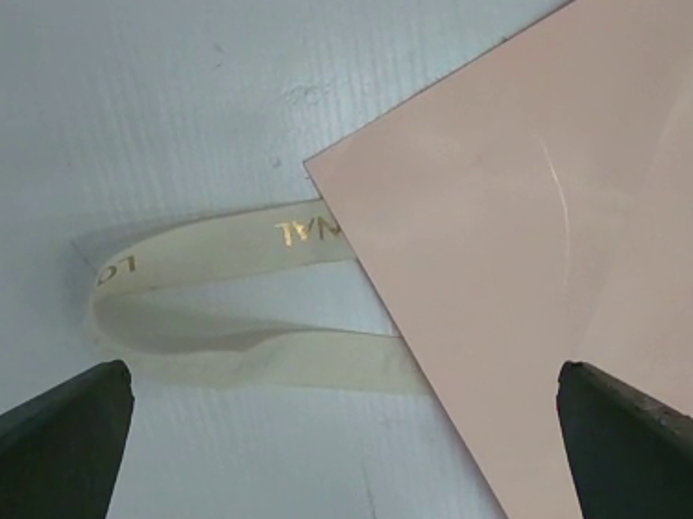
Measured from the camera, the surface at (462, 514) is 32.9 centimetres away.
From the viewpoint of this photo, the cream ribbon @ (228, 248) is 27.8 centimetres away.
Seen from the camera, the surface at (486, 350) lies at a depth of 31.2 centimetres.
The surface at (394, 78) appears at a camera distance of 28.1 centimetres.
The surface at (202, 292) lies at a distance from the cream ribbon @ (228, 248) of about 2.0 centimetres.
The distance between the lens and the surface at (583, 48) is 29.3 centimetres.
